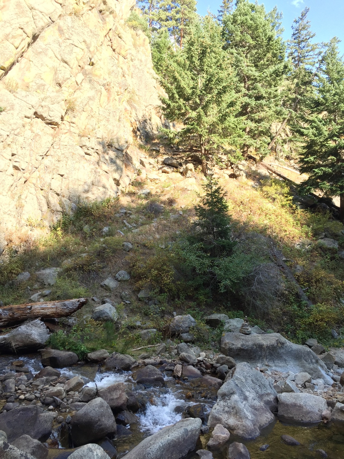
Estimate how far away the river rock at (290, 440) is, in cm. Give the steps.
Opposite edges: (281, 435), (298, 445)
Physical size ≈ 33.3 cm
Apparent size = √((298 - 281)² + (445 - 435)²) = 20 px
Focal length ≈ 300 px
Depth = focal length · physical size / apparent size = 300 · 33.3 / 20 = 499.5 cm
